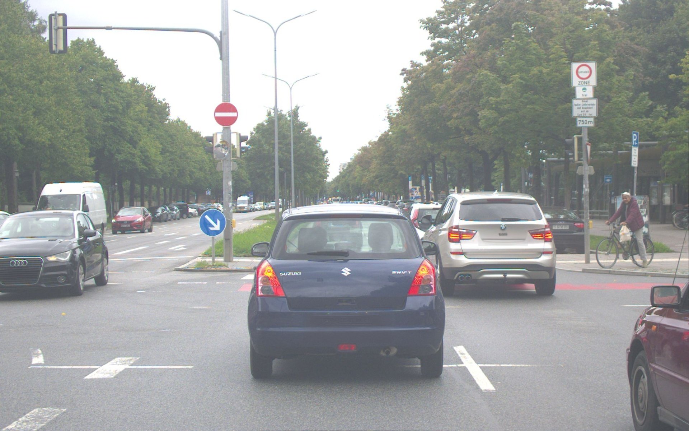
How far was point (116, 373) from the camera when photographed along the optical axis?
11.1 m

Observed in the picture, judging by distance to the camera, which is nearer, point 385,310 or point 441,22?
point 385,310

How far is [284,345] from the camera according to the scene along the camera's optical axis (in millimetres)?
9654

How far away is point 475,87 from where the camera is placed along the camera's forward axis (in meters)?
52.6

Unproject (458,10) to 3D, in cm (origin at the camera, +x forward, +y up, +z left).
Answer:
(6532, 1057, -615)

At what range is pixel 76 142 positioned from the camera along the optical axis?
6450 cm

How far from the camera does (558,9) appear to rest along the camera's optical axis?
44829 millimetres

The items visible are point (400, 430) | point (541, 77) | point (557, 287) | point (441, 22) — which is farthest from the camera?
point (441, 22)

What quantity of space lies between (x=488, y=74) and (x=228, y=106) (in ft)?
74.5

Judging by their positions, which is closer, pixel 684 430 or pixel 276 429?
pixel 684 430

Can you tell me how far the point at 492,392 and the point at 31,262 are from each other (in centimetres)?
1124

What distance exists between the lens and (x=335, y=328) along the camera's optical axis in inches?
380

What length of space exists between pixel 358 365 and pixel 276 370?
27.8 inches

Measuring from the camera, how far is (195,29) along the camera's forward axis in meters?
29.7

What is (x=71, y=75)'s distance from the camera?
73349mm

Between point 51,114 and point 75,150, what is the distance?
2271 mm

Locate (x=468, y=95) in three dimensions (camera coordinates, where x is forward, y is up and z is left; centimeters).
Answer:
(5307, 496, -543)

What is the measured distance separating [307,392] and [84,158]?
214 ft

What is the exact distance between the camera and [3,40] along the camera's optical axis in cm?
5835

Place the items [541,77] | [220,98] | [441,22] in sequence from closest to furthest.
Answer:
[220,98]
[541,77]
[441,22]

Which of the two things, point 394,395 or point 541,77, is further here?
point 541,77

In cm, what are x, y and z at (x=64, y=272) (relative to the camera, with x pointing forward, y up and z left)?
(1958, -97, 442)

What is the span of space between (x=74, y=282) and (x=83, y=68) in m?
59.3
